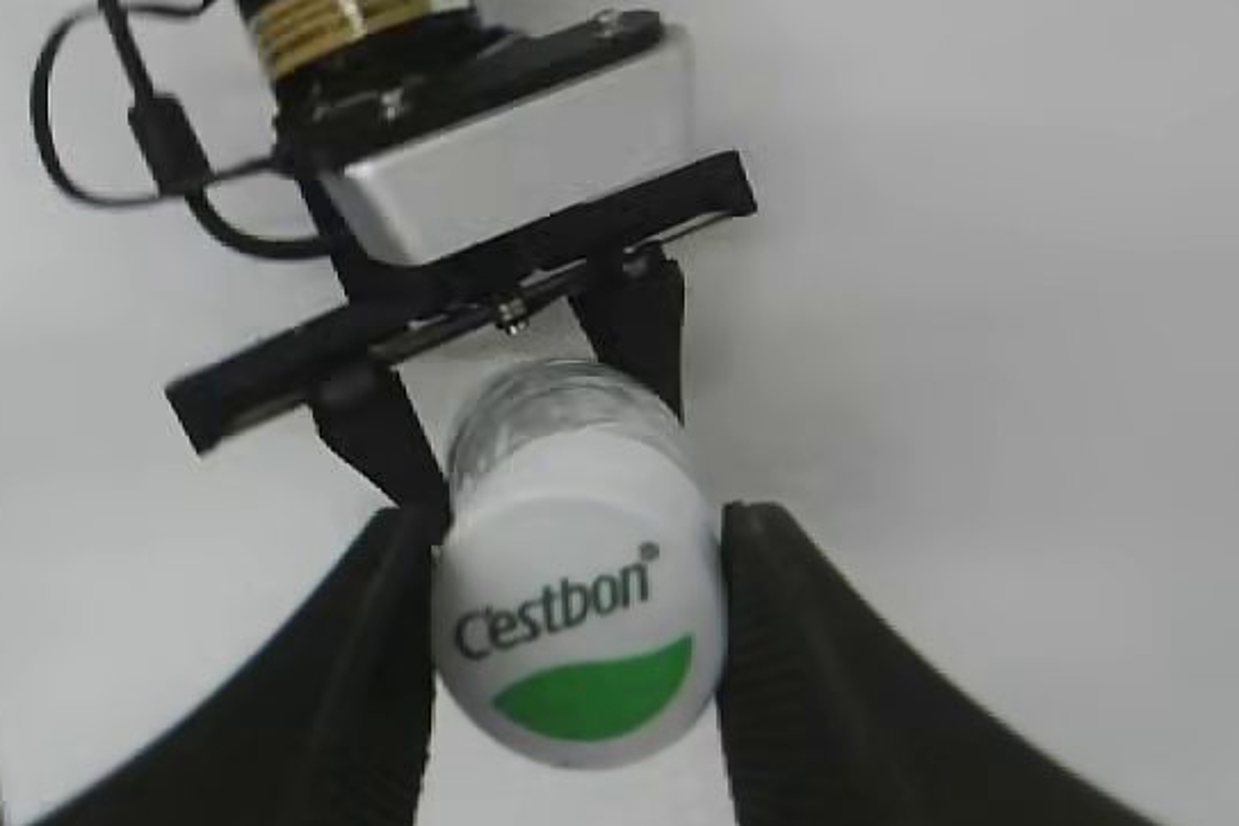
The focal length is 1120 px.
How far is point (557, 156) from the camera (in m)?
0.212
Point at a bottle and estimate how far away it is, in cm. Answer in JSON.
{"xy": [578, 587], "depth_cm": 10.6}
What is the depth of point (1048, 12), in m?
0.392
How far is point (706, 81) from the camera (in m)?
0.381
